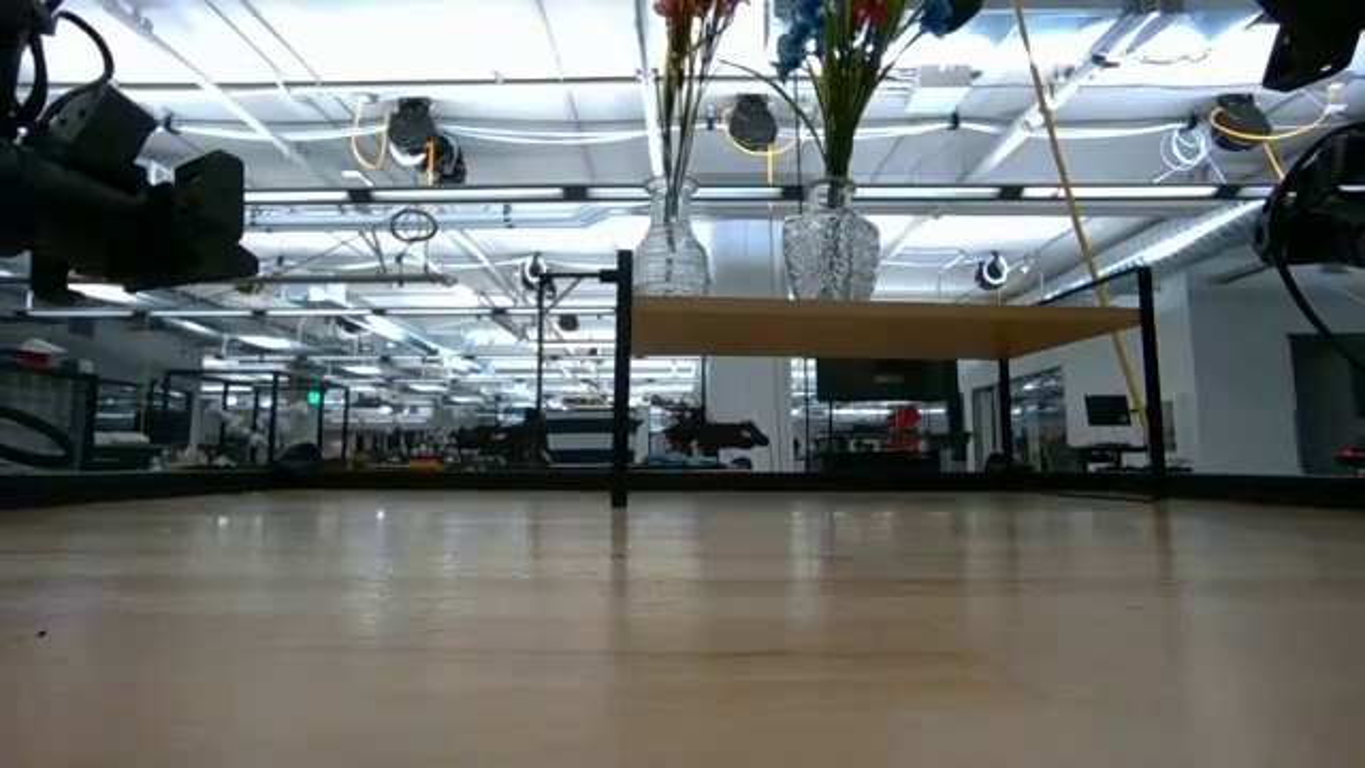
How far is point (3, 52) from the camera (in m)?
0.361
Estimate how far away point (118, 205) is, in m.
0.412
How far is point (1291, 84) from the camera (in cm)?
39.0
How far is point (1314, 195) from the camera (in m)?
0.543
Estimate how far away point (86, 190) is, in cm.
39.7
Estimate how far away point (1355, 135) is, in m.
0.507
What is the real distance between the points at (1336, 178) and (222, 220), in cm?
76.9
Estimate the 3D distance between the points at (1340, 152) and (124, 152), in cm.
83.4
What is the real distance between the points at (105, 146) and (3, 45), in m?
0.063
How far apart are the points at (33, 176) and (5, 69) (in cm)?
5.4
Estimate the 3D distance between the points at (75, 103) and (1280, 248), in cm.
89.5
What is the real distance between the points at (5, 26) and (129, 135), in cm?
7.5
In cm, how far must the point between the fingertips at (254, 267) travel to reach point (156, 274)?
6.5
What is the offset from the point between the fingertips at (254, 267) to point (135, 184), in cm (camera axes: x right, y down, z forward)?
-1.3, -3.4, -9.7
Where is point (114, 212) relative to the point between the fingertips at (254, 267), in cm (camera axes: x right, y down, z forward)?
-1.5, -1.4, -11.0
